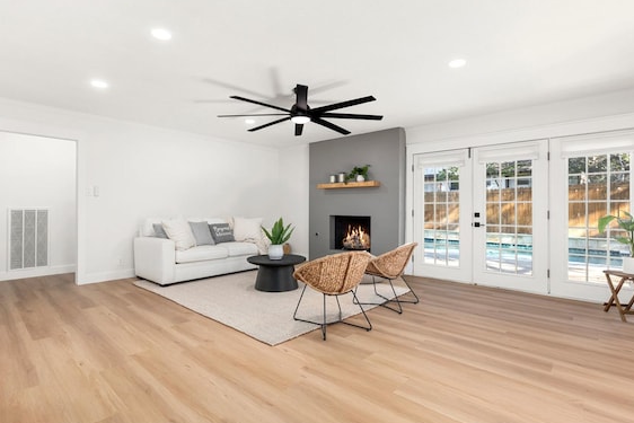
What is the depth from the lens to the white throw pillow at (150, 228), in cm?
525.4
